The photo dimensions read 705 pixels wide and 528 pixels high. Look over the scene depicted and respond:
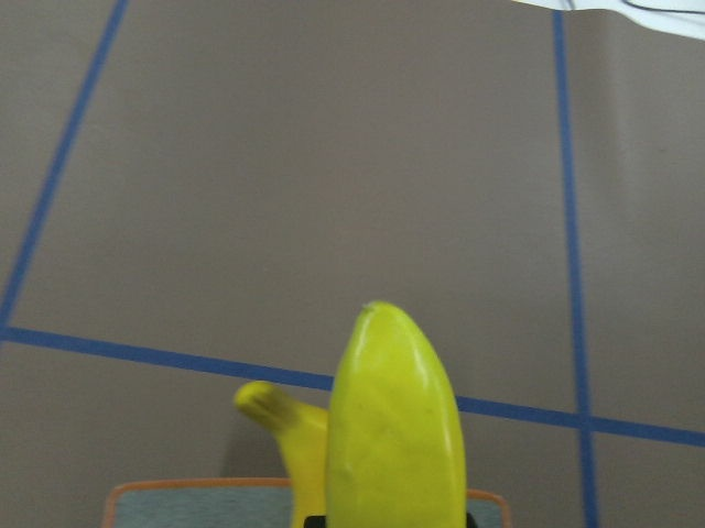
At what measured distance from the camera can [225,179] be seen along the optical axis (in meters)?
0.408

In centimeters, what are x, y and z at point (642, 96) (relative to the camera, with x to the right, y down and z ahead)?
(26.3, -15.5, 46.2)

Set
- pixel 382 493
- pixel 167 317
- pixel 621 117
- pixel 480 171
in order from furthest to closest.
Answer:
1. pixel 621 117
2. pixel 480 171
3. pixel 167 317
4. pixel 382 493

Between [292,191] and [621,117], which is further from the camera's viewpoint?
[621,117]

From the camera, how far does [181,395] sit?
34.6 cm

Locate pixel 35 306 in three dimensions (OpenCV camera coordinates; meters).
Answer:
(-0.225, 0.029, 0.363)

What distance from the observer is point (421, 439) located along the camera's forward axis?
0.406 ft

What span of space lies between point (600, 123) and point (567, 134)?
35mm

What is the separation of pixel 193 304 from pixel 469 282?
0.205 m

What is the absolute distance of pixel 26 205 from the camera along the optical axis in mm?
391

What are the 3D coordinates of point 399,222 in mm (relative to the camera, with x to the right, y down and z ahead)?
(37, -34, 402)

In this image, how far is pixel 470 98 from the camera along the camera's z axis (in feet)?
1.480

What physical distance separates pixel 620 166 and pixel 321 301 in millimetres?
280

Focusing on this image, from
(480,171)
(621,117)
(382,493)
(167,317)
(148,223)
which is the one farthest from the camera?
(621,117)

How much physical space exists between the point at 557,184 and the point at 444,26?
0.187 meters

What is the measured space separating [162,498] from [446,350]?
0.204 metres

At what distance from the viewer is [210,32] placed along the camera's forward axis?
0.463 metres

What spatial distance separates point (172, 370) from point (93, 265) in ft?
0.333

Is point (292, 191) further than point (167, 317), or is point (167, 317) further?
point (292, 191)

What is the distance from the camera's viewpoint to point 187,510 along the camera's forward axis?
266 mm

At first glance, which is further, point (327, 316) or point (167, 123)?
point (167, 123)

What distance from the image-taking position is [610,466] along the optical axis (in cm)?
34.2

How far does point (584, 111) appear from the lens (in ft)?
1.482
